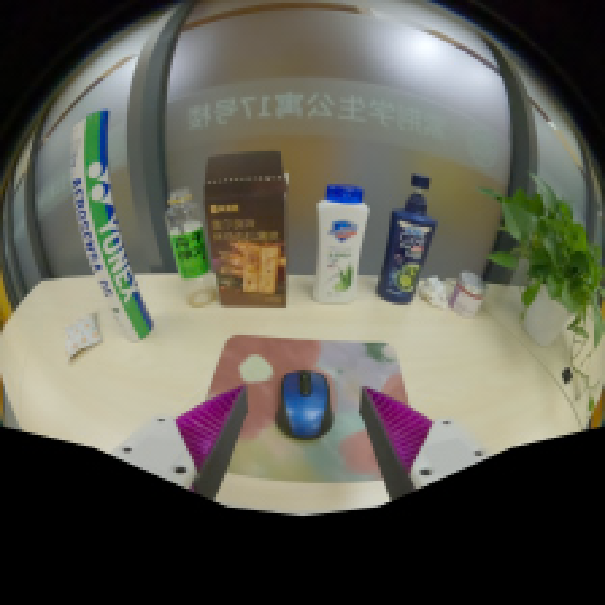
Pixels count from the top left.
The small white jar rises 3 inches from the tabletop.
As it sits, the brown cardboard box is 10 inches tall.
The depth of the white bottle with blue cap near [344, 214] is 13 inches.
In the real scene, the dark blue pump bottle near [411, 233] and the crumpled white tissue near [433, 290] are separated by 6 inches, point to point.
